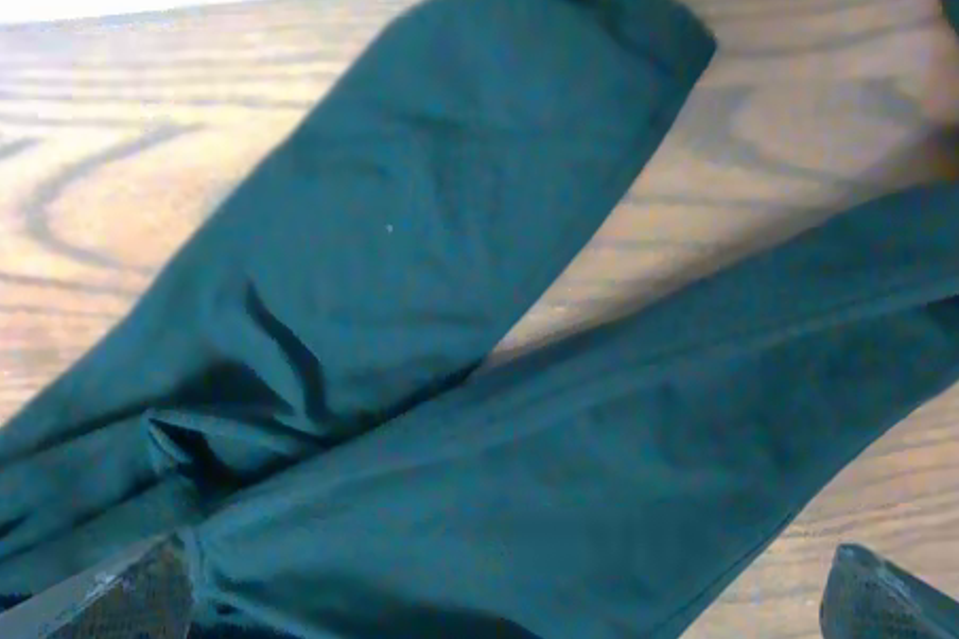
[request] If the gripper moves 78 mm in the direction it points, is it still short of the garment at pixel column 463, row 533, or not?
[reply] Yes.
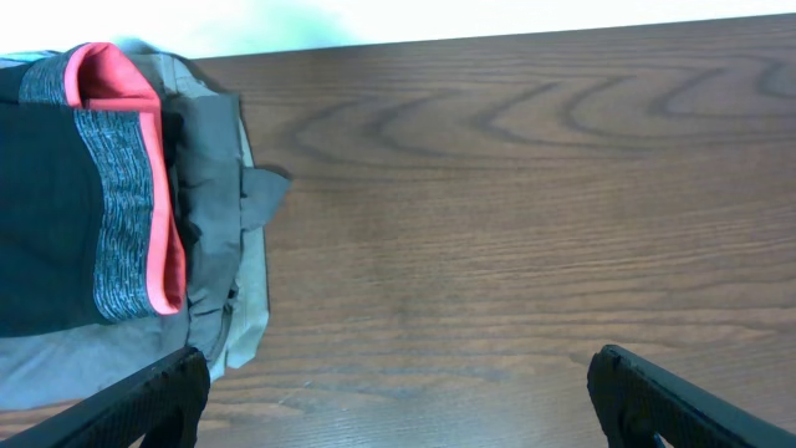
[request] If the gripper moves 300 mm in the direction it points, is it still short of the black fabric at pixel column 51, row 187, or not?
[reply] No.
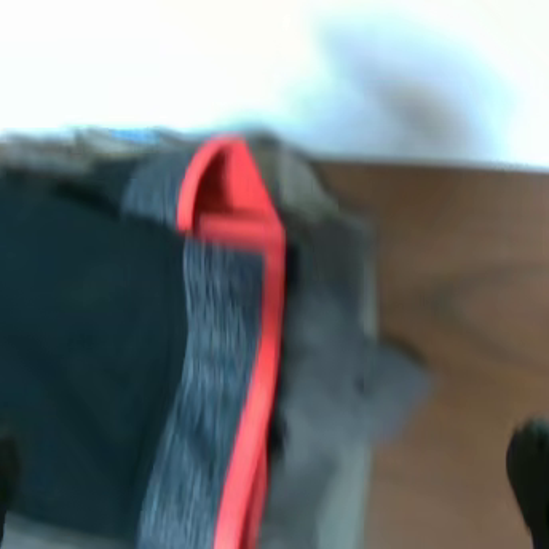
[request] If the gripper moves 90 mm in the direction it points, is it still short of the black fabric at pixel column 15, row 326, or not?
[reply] Yes.
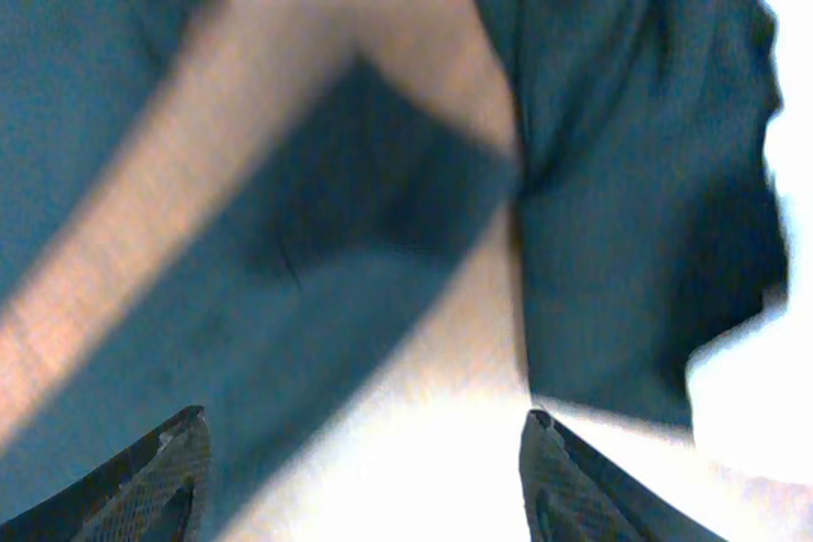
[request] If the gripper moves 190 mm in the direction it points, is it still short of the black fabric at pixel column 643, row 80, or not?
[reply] No.
